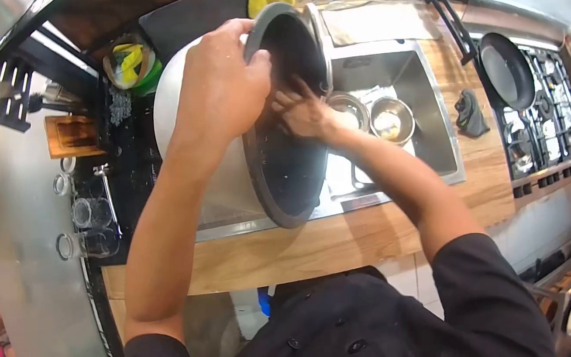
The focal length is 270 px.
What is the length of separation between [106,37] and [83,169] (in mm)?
375

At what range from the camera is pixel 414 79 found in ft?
2.256

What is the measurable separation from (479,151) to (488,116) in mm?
119

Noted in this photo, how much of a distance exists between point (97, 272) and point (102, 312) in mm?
123

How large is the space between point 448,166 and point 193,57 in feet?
2.214

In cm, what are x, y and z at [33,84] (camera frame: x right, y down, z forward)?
(-64.3, -26.4, 43.3)

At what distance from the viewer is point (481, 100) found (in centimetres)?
61.4

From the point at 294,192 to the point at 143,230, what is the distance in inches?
14.48

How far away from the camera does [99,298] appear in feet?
1.899

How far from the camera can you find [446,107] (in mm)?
609

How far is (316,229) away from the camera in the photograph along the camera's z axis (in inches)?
22.83

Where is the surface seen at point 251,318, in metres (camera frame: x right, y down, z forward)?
(-0.178, 0.777, 1.343)

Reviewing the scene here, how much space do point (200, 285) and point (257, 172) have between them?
1.421 feet

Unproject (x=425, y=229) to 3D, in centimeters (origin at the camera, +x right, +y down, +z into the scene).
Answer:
(18.7, 6.5, 31.7)

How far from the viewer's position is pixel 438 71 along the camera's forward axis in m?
0.621

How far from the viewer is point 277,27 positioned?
0.603 m

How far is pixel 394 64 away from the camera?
2.395 ft

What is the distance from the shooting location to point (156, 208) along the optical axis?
0.233 meters
